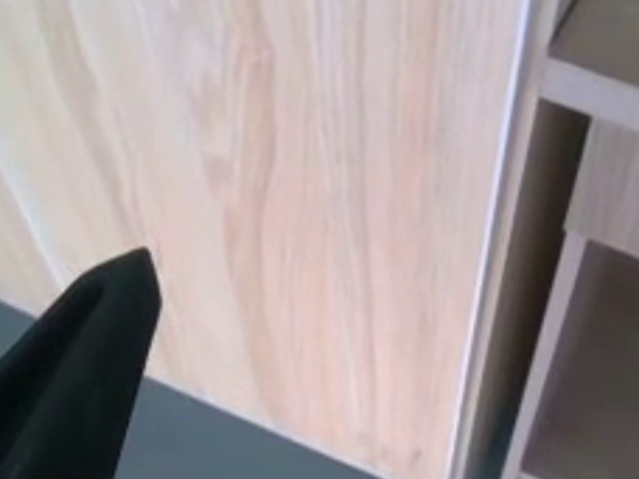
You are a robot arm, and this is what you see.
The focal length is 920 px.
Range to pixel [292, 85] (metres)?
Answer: 0.559 metres.
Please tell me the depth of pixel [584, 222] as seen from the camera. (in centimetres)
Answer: 55.8 centimetres.
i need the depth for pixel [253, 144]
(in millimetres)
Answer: 618 millimetres.
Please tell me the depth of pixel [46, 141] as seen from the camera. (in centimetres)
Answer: 74.1 centimetres.
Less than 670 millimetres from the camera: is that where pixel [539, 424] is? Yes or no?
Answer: No.
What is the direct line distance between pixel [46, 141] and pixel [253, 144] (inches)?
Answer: 8.1 inches.
